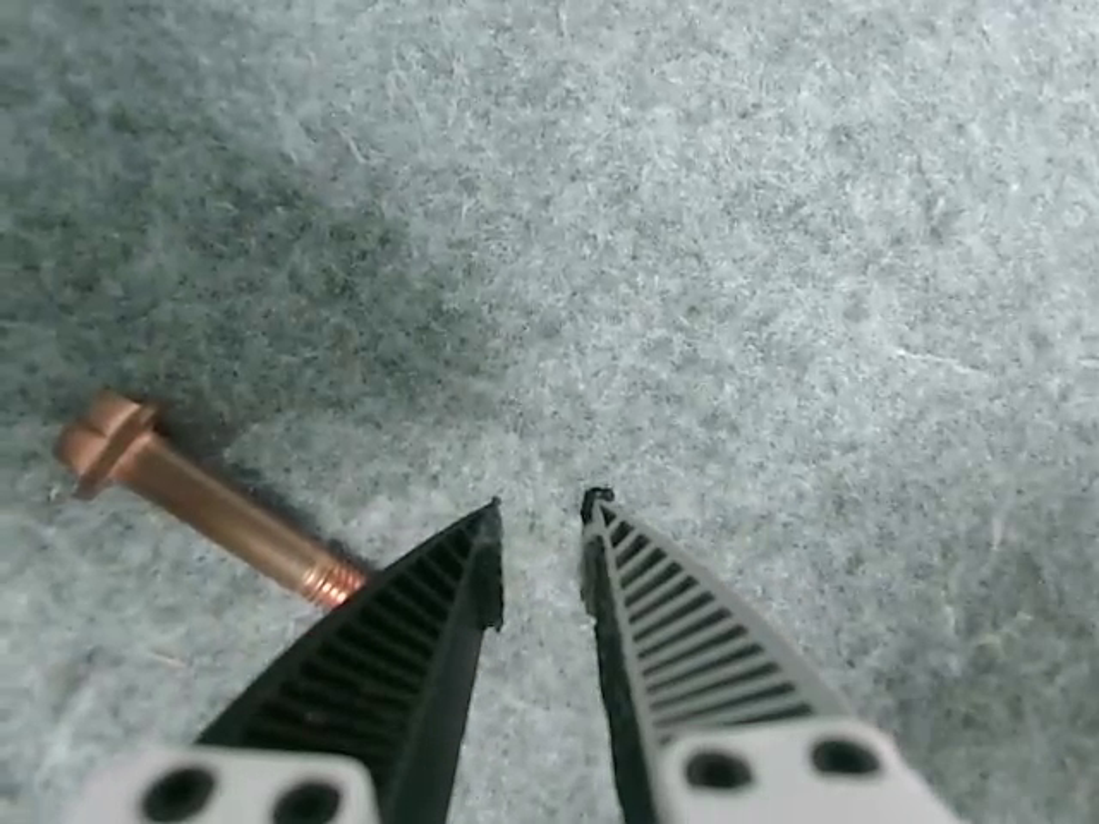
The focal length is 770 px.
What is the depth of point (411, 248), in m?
0.154
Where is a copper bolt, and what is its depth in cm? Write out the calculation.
Position in the image: (191, 498)
Endpoints: (65, 428), (351, 558)
Apparent span = sqrt((351 - 65)^2 + (558 - 428)^2) = 314 px
Actual span ≈ 5.2 cm
Distance = focal length * actual span / apparent span = 770 * 5.2 / 314 = 12.8 cm
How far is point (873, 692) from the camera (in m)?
0.179
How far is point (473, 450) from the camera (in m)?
0.155
